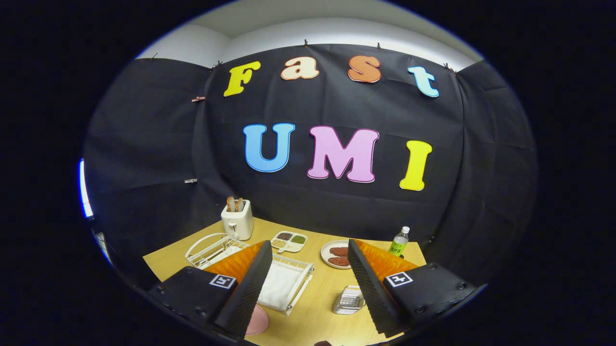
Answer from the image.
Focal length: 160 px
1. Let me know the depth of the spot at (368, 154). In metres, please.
approx. 0.758 m
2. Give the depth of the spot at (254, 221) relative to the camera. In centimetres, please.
approx. 87.1 cm
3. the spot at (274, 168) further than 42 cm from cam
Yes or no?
yes
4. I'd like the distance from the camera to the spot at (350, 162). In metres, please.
approx. 0.788 m
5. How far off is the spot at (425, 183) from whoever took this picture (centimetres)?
approx. 71.9 cm
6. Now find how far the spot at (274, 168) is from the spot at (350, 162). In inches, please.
approx. 16.5 in
